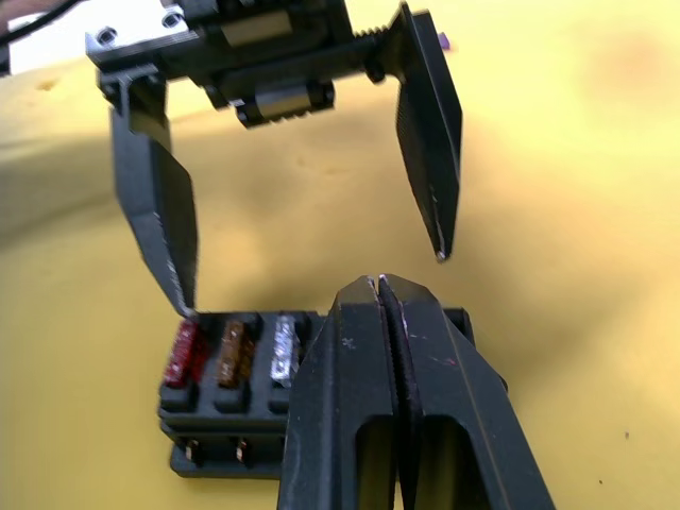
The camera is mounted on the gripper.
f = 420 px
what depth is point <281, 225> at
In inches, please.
The depth is 7.6 inches.
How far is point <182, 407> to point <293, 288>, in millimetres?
Just about 67 millimetres.
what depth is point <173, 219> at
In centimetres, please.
12.0 centimetres or so.
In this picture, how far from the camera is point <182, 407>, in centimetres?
Roughly 11.1 centimetres.
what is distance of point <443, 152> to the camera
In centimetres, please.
11.6 centimetres.
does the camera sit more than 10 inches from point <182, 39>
No.
